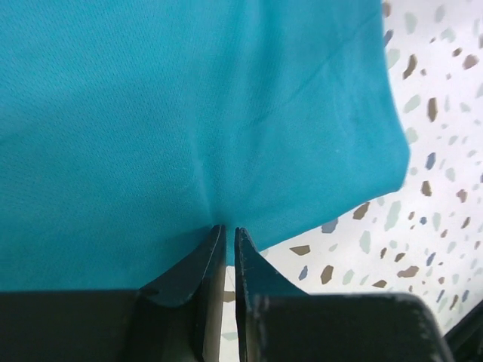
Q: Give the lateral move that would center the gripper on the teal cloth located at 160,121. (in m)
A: Left 0.030 m.
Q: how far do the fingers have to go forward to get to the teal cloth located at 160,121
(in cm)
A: 2.9 cm.
